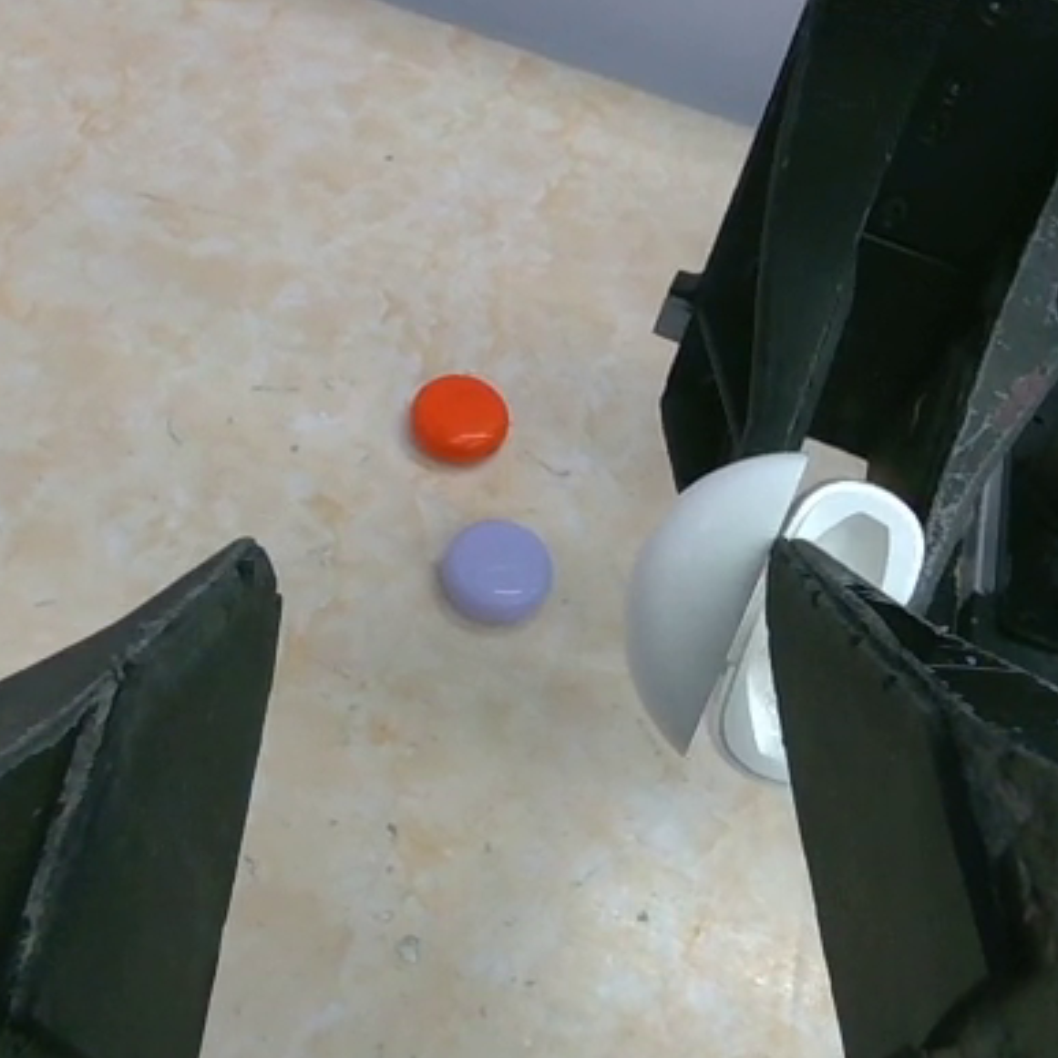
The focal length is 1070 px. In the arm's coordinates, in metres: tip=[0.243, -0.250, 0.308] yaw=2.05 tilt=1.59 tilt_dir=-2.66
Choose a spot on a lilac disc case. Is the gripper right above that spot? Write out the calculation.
Lilac disc case: pixel (498, 572)
Spot straight below the gripper: (438, 1039)
Error right in the picture ≈ 0.017 m
Error up in the picture ≈ 0.180 m
Picture right, in the arm's axes = (cos(yaw), sin(yaw)) = (cos(2.05), sin(2.05)) = (-0.461, 0.887)
Picture up, in the arm's axes = (-sin(yaw), cos(yaw)) = (-0.887, -0.461)
Move = error right × picture right + error up × picture up = 0.017 × (-0.461, 0.887) + 0.180 × (-0.887, -0.461) = (-0.167, -0.068) m
Target = tip + move = (0.243, -0.250) + (-0.167, -0.068) = (0.076, -0.318) m
Length of the move = √((-0.167)² + (-0.068)²) = 0.180 m
Lined up (within 0.02 m)? 0.180 ≥ 0.02, so no
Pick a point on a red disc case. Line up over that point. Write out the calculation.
Red disc case: pixel (463, 422)
Spot straight below the gripper: (438, 1039)
Error right in the picture ≈ -0.003 m
Error up in the picture ≈ 0.263 m
Picture right, in the arm's axes = (cos(yaw), sin(yaw)) = (cos(2.05), sin(2.05)) = (-0.461, 0.887)
Picture up, in the arm's axes = (-sin(yaw), cos(yaw)) = (-0.887, -0.461)
Move = error right × picture right + error up × picture up = -0.003 × (-0.461, 0.887) + 0.263 × (-0.887, -0.461) = (-0.232, -0.124) m
Target = tip + move = (0.243, -0.250) + (-0.232, -0.124) = (0.011, -0.374) m
Length of the move = √((-0.232)² + (-0.124)²) = 0.263 m
Lined up to begin with (within 0.02 m)? 0.263 ≥ 0.02, so no
